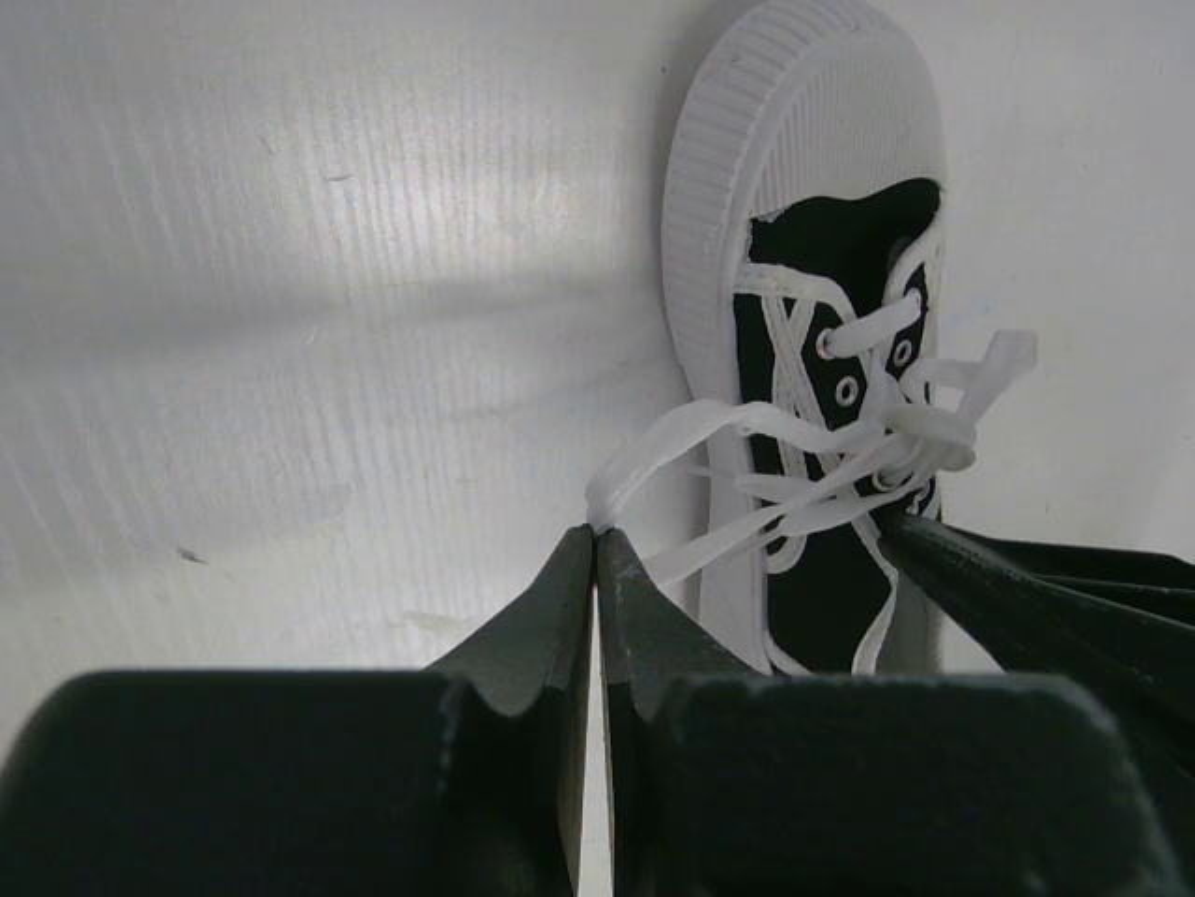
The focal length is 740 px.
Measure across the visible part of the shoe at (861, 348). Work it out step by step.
Real size ~ 10.4 cm
Endpoints: (665, 301), (1008, 384)
Apparent size = sqrt((1008 - 665)**2 + (384 - 301)**2) = 353 px
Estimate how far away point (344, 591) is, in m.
0.21
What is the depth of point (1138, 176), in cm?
33.2
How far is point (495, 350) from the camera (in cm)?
20.7
